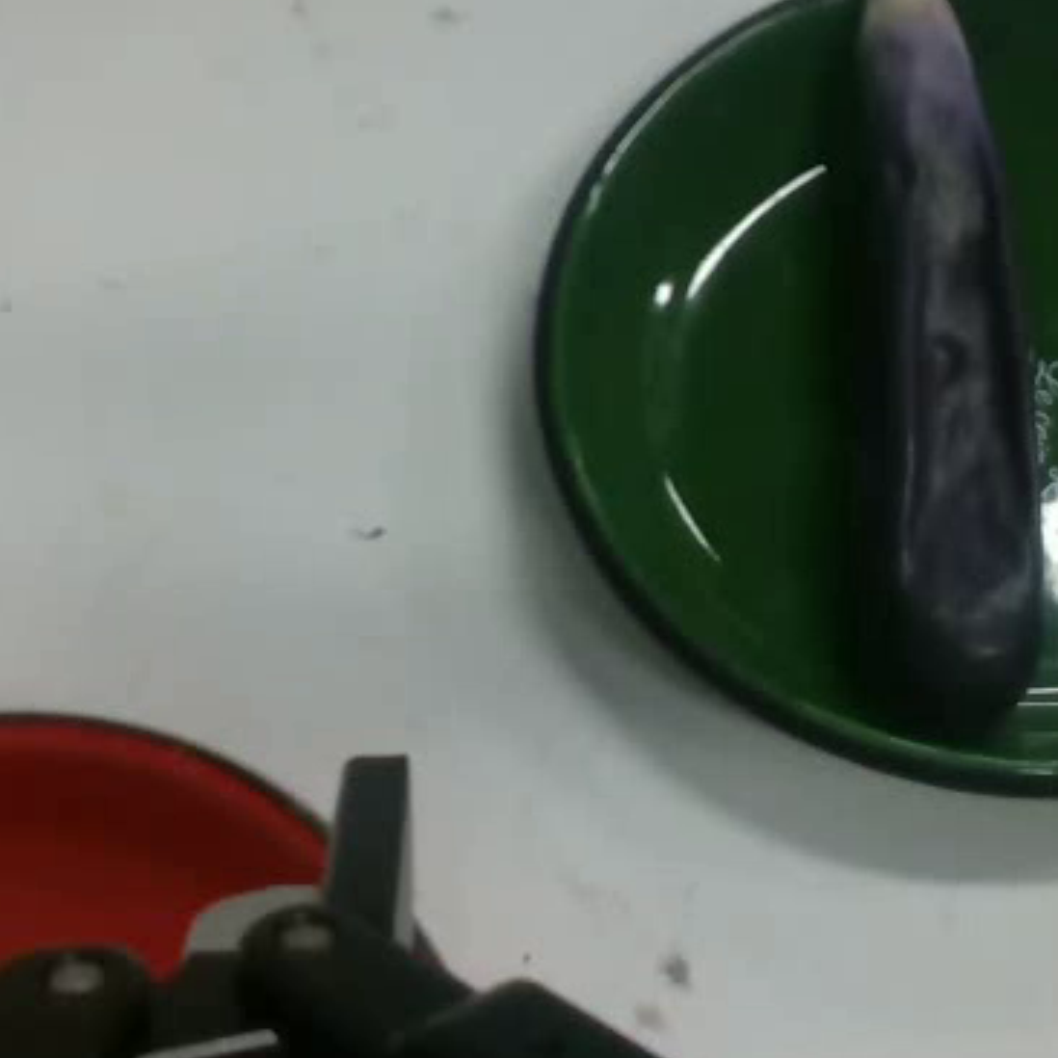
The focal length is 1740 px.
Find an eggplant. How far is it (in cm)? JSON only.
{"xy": [949, 432], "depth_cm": 39.6}
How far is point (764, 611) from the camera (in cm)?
41.7
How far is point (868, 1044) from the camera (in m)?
0.380
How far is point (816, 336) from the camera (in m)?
0.450
